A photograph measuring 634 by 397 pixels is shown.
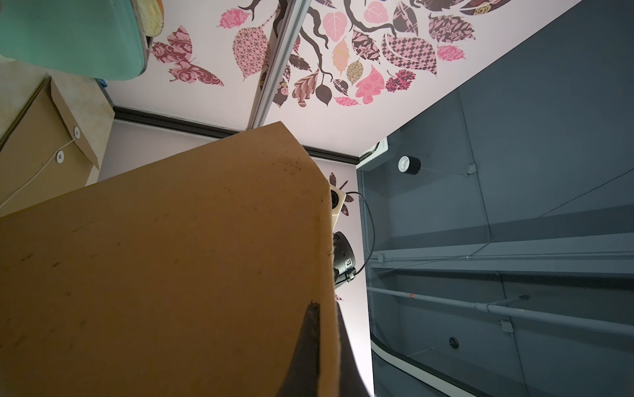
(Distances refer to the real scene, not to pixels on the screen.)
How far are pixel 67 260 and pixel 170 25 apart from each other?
54.3 cm

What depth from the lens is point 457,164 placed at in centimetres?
274.1

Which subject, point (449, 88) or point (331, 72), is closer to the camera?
point (331, 72)

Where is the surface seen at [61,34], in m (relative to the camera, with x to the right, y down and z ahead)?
(-0.298, -0.168, 0.256)

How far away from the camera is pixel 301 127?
2.820 feet

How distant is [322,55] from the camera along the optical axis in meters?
0.569

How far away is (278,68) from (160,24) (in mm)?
298

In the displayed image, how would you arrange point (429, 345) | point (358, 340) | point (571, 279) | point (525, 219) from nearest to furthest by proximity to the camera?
point (358, 340), point (571, 279), point (525, 219), point (429, 345)

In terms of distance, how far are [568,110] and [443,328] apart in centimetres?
240.0

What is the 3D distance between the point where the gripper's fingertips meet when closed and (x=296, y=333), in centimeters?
1.3

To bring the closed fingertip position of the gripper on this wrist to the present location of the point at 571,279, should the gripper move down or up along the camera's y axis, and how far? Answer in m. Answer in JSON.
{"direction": "down", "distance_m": 0.608}

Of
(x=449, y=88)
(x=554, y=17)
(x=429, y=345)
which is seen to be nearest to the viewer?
(x=554, y=17)

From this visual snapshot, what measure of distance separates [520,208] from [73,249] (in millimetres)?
2892

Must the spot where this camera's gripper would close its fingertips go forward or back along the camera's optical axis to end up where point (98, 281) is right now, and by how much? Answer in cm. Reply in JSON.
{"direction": "forward", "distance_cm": 3.8}

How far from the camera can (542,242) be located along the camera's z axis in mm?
1682

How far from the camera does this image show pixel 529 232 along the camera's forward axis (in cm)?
205.2

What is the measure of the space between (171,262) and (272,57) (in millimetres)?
543

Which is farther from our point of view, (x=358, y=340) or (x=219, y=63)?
(x=358, y=340)

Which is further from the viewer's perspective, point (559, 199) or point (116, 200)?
point (559, 199)

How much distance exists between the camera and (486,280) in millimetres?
2297

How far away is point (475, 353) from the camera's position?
2346 millimetres

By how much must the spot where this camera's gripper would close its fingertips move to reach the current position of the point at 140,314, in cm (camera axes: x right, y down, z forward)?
(-9.7, 1.2, 2.4)

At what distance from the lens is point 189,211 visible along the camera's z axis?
0.507ft

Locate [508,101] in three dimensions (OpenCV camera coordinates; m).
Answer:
(1.973, -0.872, 2.313)

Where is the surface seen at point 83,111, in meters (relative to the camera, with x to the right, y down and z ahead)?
(-0.548, -0.171, 0.514)

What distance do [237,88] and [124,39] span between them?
0.415m

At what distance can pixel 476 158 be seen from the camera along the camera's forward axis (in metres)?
2.546
